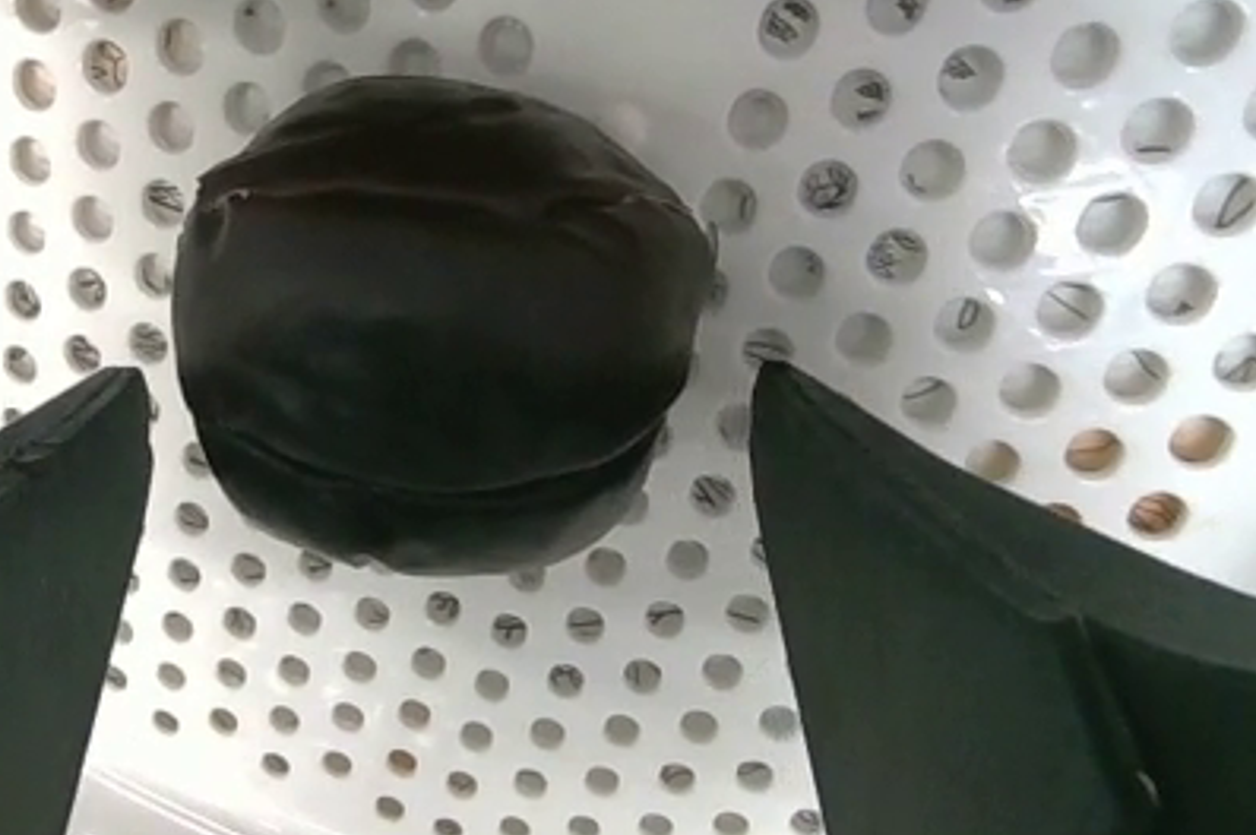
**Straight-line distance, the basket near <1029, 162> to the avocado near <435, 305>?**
Around 78 millimetres.

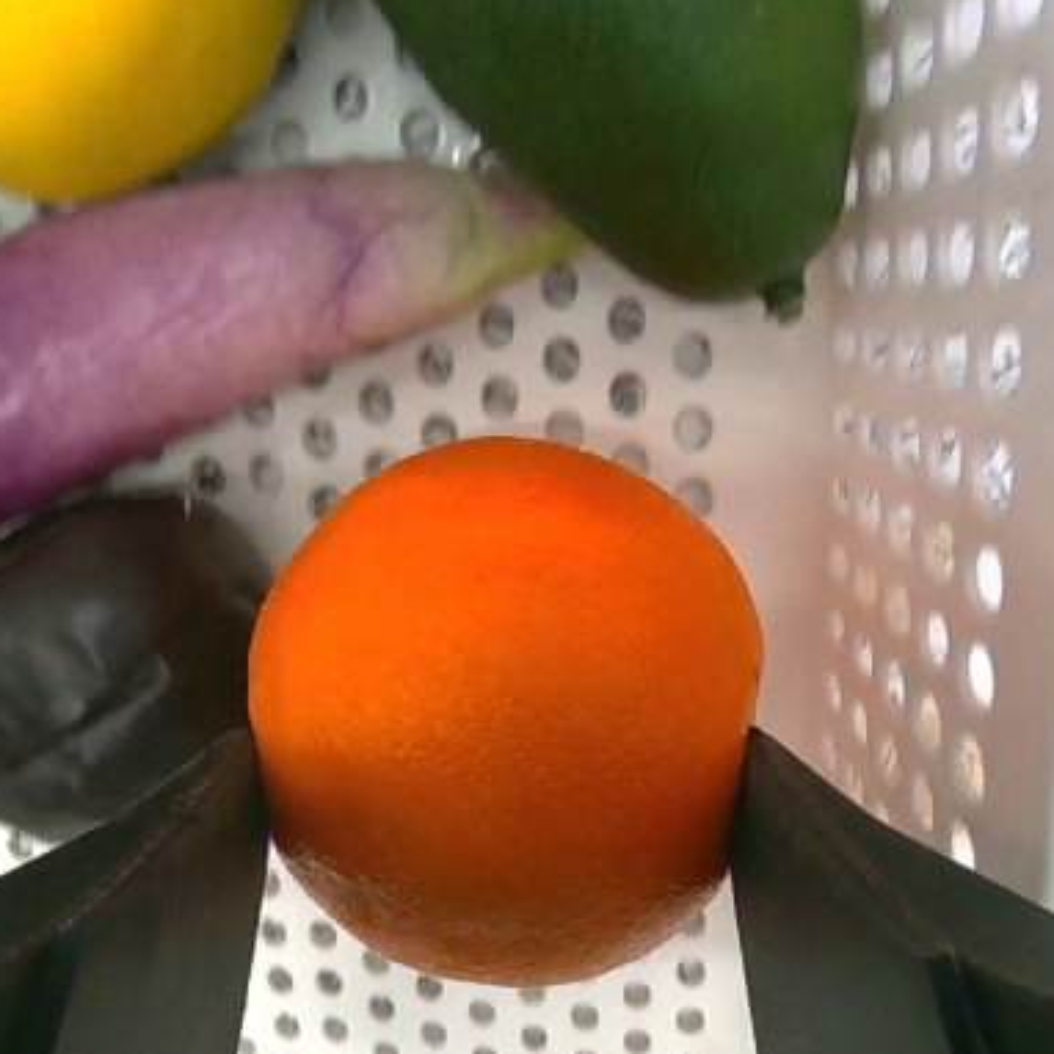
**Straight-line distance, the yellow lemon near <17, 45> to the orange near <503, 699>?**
Around 92 millimetres.

